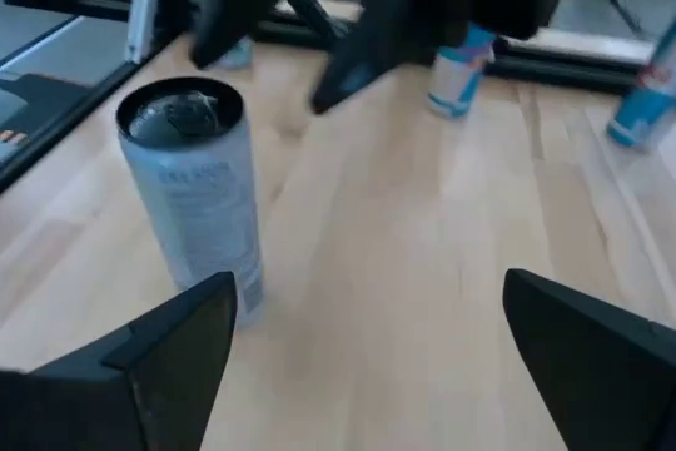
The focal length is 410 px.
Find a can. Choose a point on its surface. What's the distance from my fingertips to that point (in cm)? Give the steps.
Where the fingertips would meet: at (366, 294), depth ~ 10.9 cm
Can: at (182, 118), depth ~ 17.9 cm
Forward = object depth - fingertip depth = 17.9 - 10.9 = 7.0 cm
Right of the fingertips ~ -7.4 cm
Down from the fingertips ~ -6.5 cm
Straight-line distance = sqrt(forward**2 + right**2 + down**2) = sqrt(7.0**2 + (-7.4)**2 + (-6.5)**2) = 12.1 cm
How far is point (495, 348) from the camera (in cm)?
27.2
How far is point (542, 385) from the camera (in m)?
0.09
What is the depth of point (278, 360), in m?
0.26
